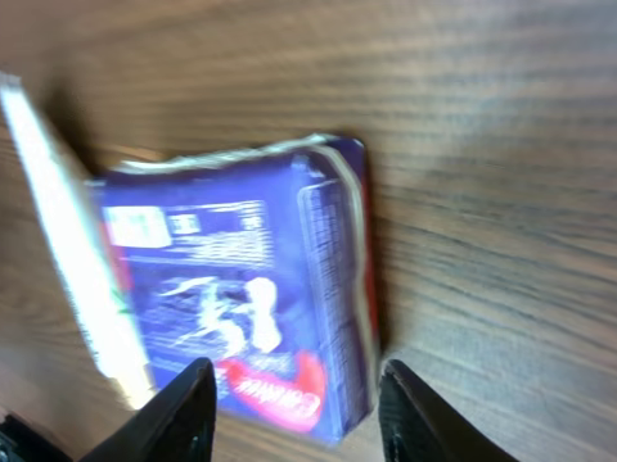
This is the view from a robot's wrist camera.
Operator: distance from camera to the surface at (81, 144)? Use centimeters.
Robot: 27.4 centimeters
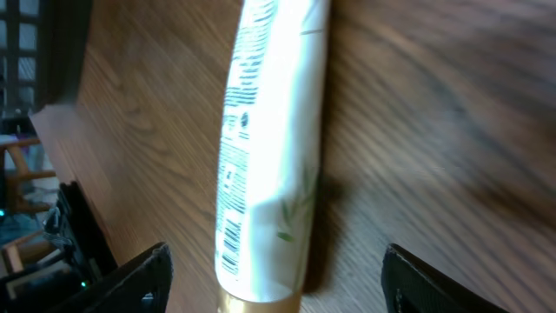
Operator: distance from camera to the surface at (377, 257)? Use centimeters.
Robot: 14.0 centimeters
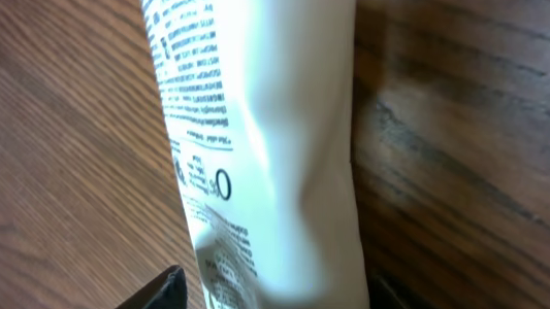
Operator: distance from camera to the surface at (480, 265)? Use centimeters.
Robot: 8.5 centimeters
